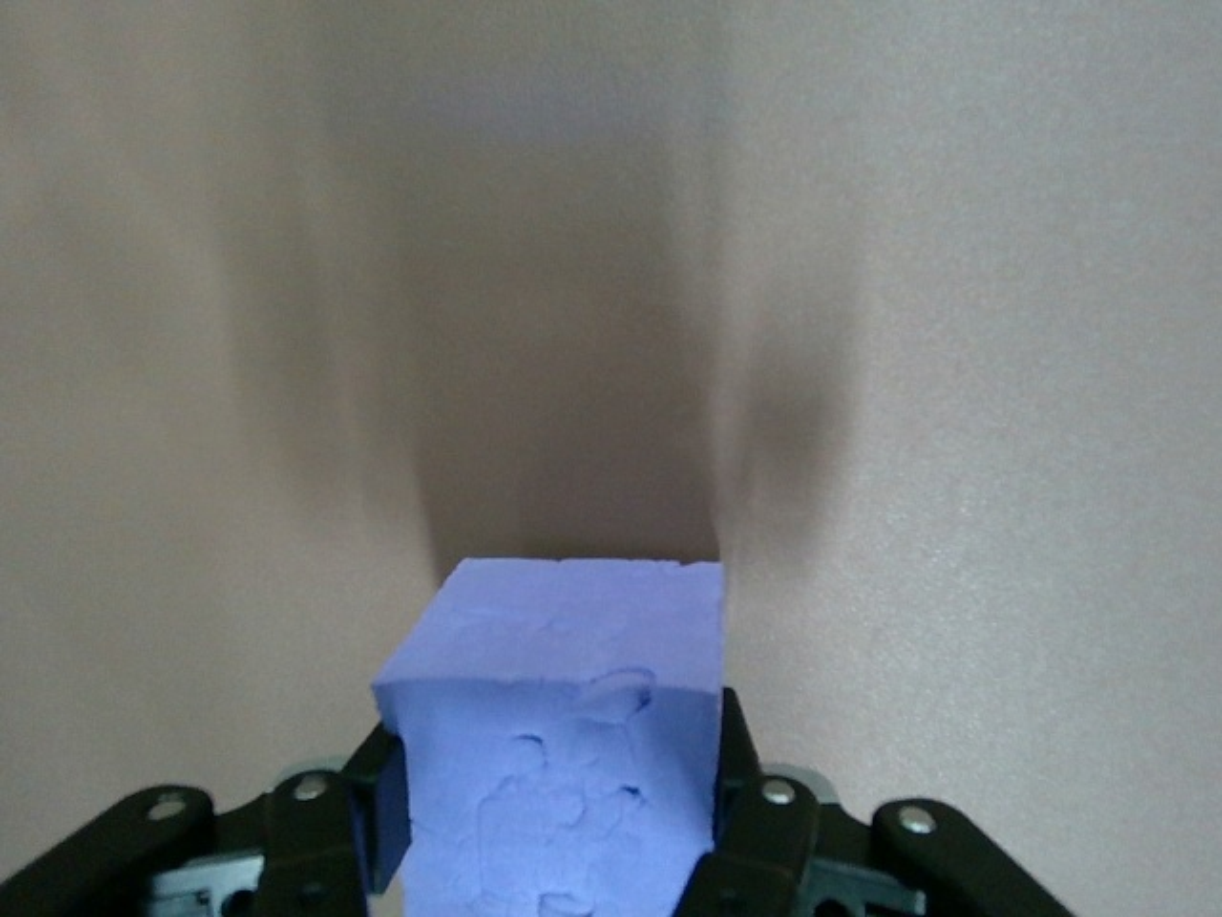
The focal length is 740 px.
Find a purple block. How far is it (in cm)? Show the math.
Location: (548, 696)
Edges: (403, 738), (716, 738)
Apparent size = 716 − 403 = 313 px
True size ≈ 5.3 cm
Distance = focal length × true size / apparent size = 740 × 5.3 / 313 = 12.5 cm
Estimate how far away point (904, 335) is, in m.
0.155
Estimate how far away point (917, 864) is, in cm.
9.8
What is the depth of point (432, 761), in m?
0.127
